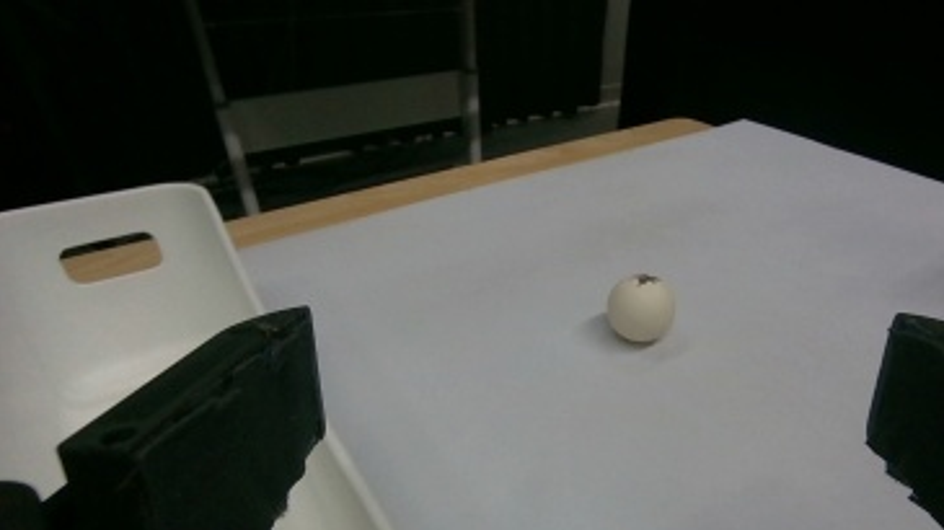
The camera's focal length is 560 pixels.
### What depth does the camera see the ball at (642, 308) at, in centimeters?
31.8cm

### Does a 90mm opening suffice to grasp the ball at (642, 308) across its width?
yes

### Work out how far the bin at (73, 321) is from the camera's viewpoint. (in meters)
0.279m

